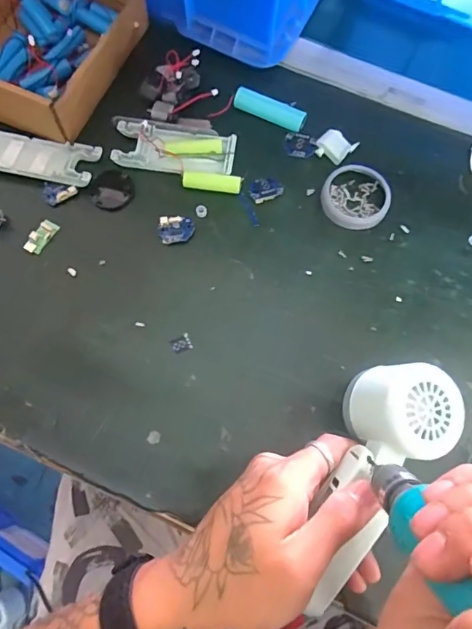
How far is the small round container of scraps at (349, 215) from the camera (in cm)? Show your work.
Opposite edges: (320, 197), (392, 197)
Actual size ≈ 6.2 cm
Size in pixels = 392 − 320 = 72 px
Focal length ≈ 470 px
Distance = focal length × actual size ÷ size in pixels = 470 × 6.2 ÷ 72 = 40.5 cm
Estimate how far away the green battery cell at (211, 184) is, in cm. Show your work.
Opposite edges: (182, 178), (241, 186)
Actual size ≈ 5.1 cm
Size in pixels = √((241 − 182)² + (186 − 178)²) = 60 px
Distance = focal length × actual size ÷ size in pixels = 470 × 5.1 ÷ 60 = 40.0 cm
